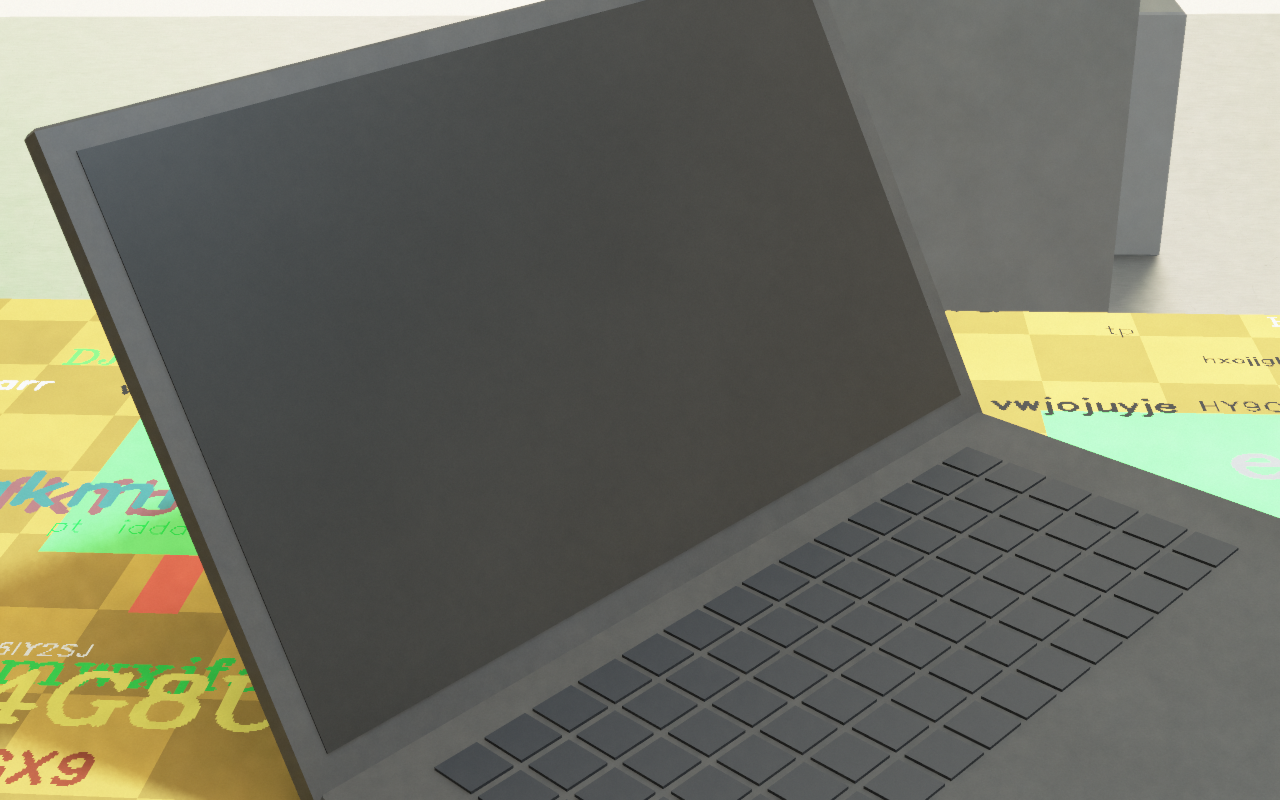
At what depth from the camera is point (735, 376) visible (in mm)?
612

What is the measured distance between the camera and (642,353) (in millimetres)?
587

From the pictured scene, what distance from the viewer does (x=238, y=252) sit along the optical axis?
0.500m

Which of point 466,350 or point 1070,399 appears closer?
point 466,350

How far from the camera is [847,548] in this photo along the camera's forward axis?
0.597 metres

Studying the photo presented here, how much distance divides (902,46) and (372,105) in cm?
143.9

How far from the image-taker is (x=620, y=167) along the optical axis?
0.595m

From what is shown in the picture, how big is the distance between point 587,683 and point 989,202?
152.5 cm

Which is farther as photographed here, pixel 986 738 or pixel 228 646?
pixel 228 646

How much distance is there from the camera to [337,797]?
0.486 metres

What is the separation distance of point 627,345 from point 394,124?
108mm

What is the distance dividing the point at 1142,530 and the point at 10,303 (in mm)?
549

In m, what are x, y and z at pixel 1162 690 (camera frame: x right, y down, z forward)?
(0.157, 0.087, 0.521)

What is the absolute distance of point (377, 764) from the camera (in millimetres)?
499

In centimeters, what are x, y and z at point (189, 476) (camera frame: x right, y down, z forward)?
(-12.4, 2.1, 47.9)

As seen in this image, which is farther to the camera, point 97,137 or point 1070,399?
point 1070,399

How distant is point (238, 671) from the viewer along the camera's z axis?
56.3cm
